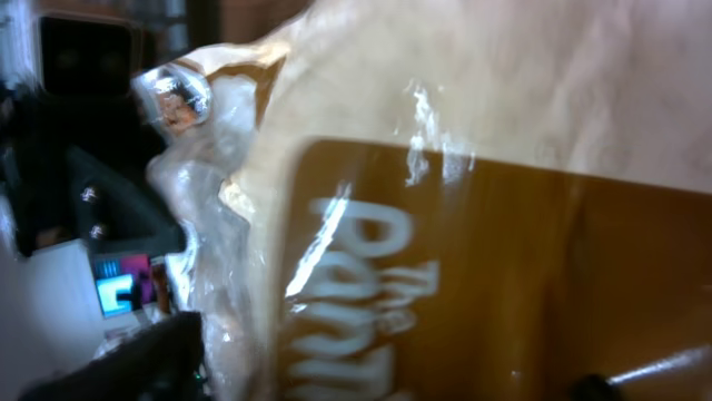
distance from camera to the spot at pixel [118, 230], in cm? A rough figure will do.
Estimated at 17 cm.

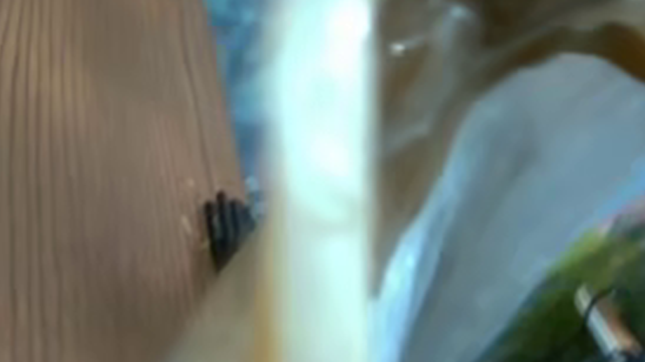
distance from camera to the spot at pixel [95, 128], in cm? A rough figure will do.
Estimated at 54 cm.

